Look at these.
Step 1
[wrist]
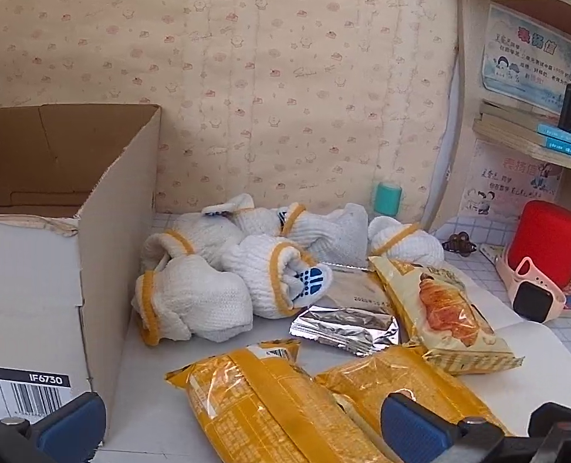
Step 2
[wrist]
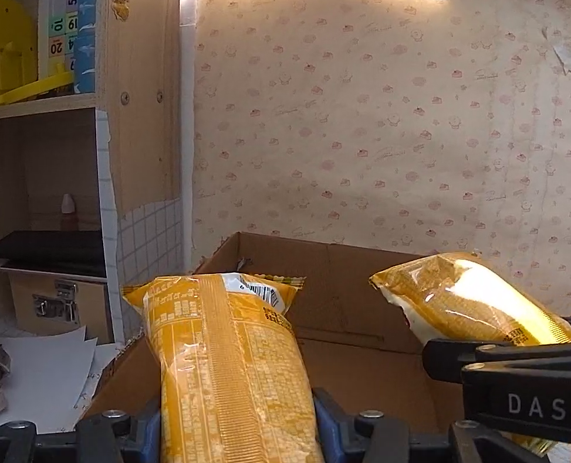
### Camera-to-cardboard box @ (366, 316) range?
45.2 centimetres

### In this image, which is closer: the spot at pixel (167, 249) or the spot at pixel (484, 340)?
the spot at pixel (484, 340)

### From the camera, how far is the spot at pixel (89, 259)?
39.1 centimetres

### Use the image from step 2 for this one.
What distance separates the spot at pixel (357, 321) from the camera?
45.5 centimetres

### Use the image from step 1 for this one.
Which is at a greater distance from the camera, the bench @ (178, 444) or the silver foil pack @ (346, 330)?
the silver foil pack

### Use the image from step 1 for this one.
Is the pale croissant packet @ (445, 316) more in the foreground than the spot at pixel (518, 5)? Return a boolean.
true

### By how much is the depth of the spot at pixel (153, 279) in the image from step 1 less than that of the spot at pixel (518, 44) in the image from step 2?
8.5 centimetres

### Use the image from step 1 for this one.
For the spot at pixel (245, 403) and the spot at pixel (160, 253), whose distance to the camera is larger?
the spot at pixel (160, 253)

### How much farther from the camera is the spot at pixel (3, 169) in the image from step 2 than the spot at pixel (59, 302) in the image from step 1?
28.6 centimetres

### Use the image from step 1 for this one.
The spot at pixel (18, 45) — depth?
36.3 centimetres

